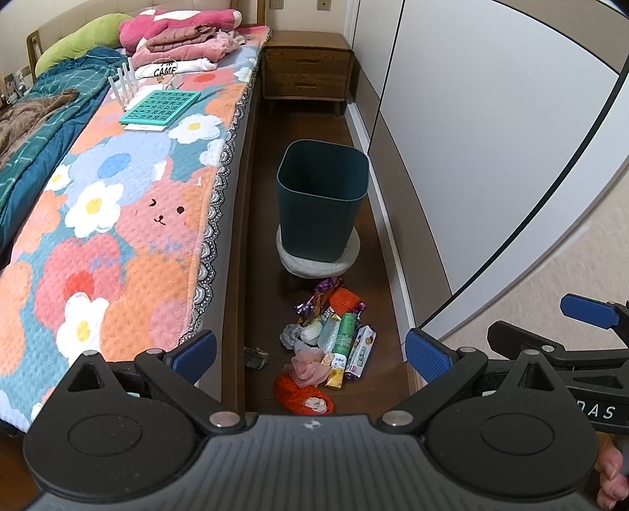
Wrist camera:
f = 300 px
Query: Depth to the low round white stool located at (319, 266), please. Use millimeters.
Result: 882 mm
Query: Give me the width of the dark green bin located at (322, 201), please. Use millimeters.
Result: 195 mm
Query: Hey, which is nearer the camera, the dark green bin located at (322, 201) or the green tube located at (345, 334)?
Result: the dark green bin
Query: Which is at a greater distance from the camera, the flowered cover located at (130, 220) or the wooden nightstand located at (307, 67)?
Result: the wooden nightstand
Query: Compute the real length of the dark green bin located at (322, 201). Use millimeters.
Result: 337 mm
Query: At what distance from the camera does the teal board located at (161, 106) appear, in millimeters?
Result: 763 mm
